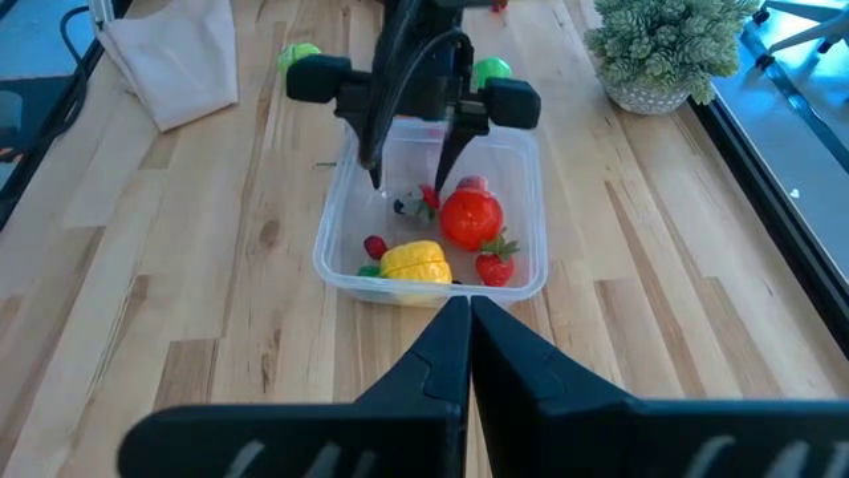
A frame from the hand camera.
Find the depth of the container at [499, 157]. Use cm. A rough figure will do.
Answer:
~43 centimetres
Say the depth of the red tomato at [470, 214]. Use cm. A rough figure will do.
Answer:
~36 centimetres
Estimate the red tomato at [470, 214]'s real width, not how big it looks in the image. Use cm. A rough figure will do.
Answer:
~5 centimetres
